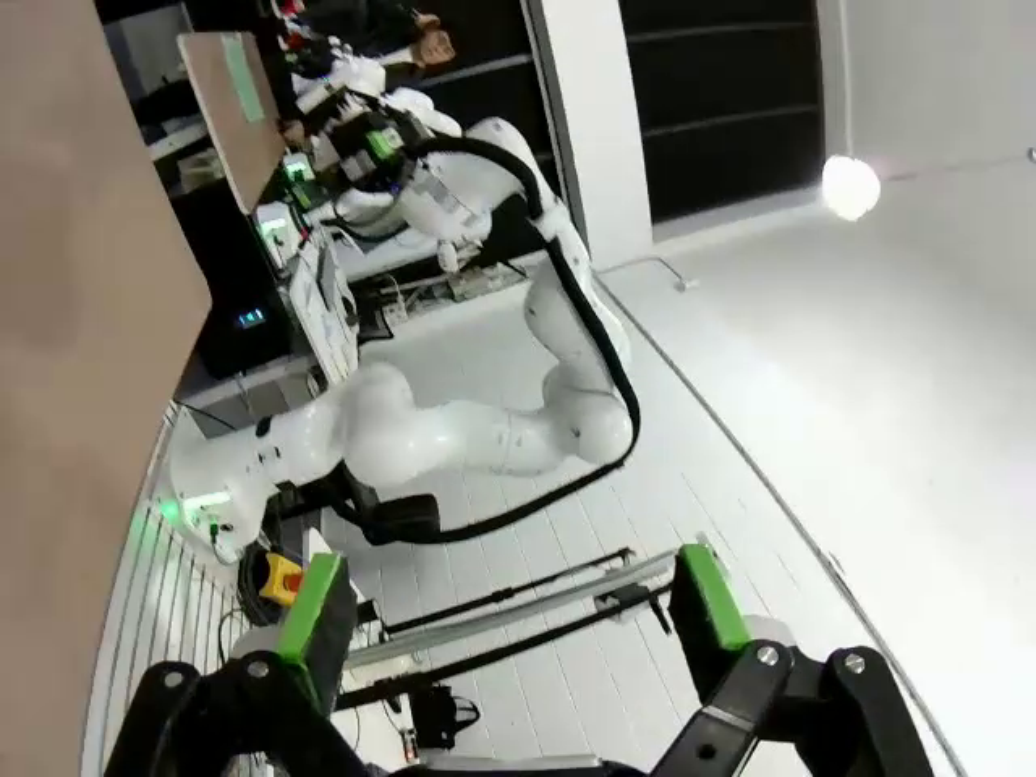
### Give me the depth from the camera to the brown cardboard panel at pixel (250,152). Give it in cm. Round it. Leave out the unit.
173

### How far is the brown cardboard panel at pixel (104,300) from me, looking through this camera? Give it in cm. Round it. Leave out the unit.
53

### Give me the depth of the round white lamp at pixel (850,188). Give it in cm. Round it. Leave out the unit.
261

